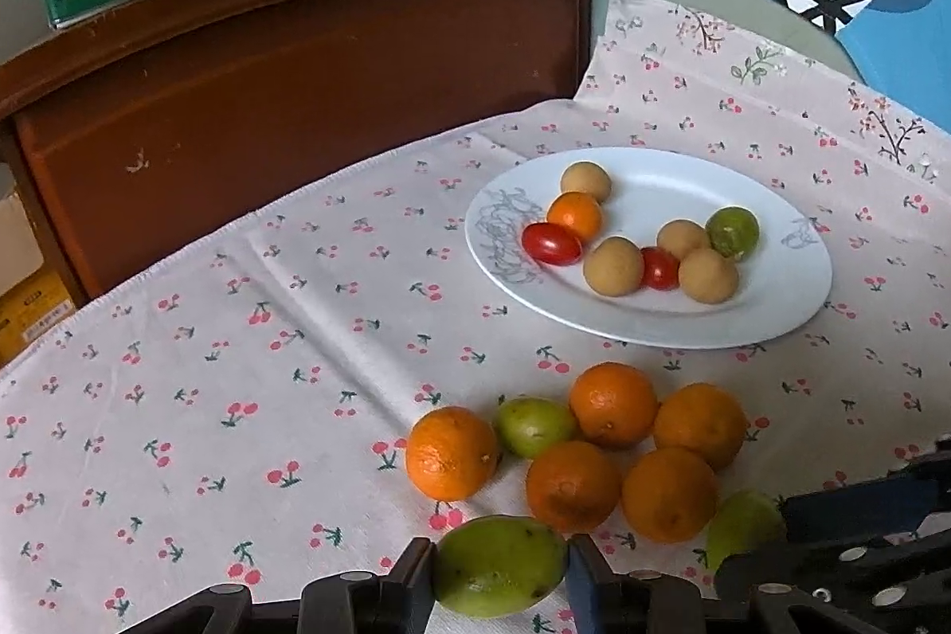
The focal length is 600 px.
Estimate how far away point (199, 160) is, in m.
0.312
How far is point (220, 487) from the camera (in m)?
0.220
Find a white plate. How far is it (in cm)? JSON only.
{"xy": [784, 303], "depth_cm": 27.1}
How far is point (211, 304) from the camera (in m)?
0.297
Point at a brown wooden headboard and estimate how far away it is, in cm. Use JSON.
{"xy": [306, 80], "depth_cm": 32.6}
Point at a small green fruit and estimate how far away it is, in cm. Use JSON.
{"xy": [533, 427], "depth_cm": 21.4}
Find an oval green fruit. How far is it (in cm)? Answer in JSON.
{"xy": [501, 566], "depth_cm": 14.3}
